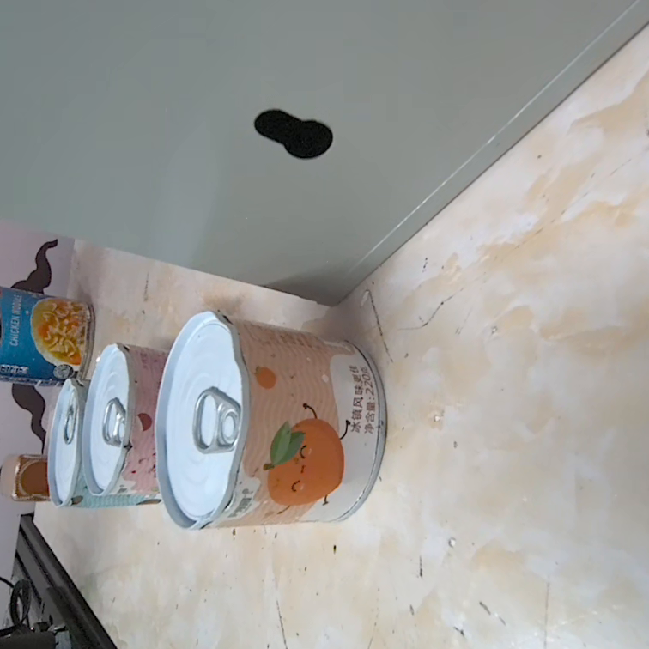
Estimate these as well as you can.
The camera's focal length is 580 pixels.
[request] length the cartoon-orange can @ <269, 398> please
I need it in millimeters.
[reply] It measures roughly 95 millimeters.
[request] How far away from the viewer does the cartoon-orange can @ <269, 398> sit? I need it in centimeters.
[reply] 19.2 centimeters or so.
